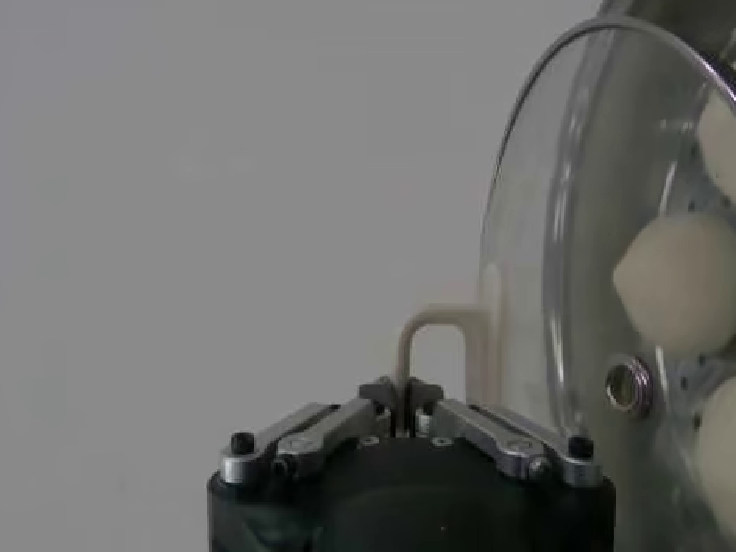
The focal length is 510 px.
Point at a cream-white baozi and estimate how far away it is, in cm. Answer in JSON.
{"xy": [680, 276], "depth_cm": 24.6}
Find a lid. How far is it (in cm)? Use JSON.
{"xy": [666, 248], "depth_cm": 25.0}
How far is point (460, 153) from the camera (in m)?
0.57
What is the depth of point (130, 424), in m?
0.55
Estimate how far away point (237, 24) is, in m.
0.56
